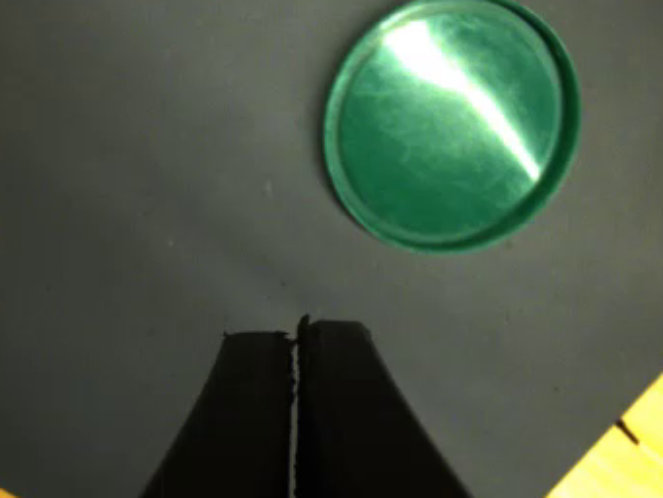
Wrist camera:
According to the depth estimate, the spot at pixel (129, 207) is 0.317 m from the camera.
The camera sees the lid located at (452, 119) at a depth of 0.332 m.
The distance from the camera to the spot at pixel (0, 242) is 0.312 m.
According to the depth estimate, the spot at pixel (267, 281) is 0.333 m from the camera.
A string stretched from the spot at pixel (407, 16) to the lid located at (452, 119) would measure 0.032 m.
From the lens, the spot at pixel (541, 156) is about 0.341 m away.
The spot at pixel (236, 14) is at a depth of 0.311 m.
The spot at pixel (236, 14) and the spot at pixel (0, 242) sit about 0.087 m from each other.
